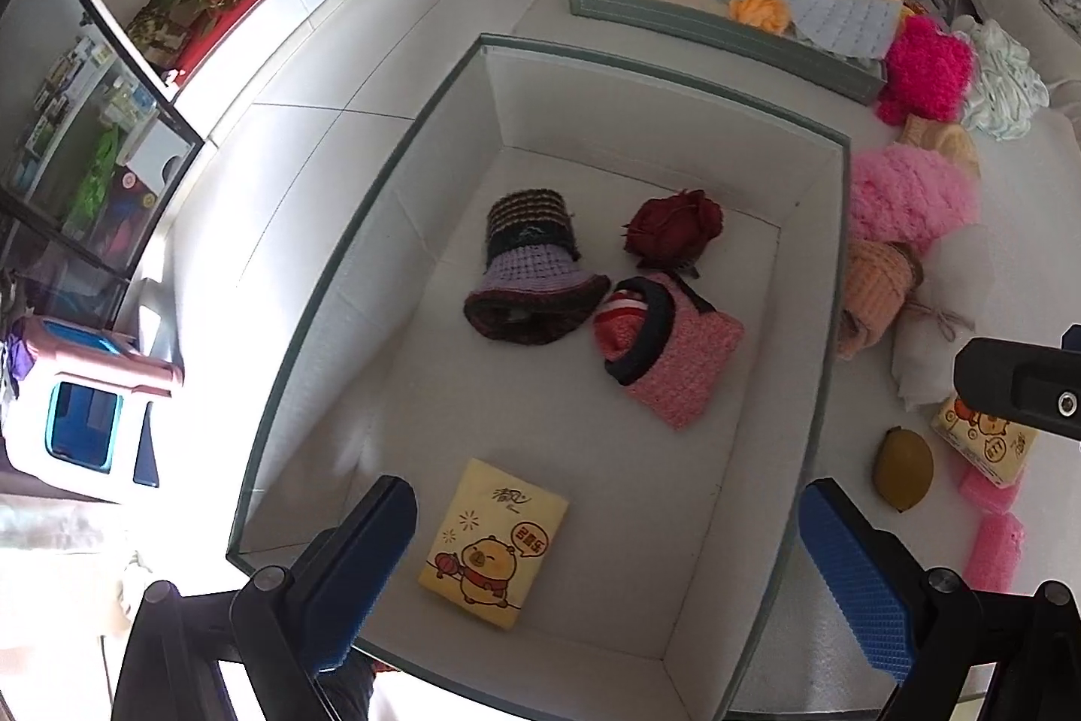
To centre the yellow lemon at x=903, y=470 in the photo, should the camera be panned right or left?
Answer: right
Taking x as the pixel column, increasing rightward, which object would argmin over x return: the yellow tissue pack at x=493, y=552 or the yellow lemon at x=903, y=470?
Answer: the yellow tissue pack
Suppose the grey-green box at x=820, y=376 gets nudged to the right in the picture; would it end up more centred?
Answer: no
